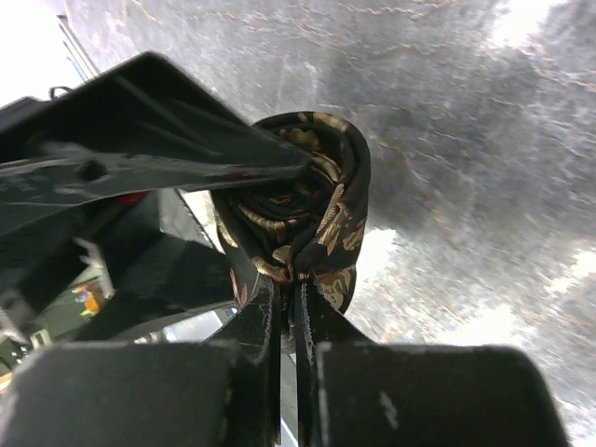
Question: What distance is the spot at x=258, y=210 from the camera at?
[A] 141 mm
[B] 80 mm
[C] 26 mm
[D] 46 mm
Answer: A

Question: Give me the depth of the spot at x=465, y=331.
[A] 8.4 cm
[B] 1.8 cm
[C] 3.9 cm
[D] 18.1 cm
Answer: D

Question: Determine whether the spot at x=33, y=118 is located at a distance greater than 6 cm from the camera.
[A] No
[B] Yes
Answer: B

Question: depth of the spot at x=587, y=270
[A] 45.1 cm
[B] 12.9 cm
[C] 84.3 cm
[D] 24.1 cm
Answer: B

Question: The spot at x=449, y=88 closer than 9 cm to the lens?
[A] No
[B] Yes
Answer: A

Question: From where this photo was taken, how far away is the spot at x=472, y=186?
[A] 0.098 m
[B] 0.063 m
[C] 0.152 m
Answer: C

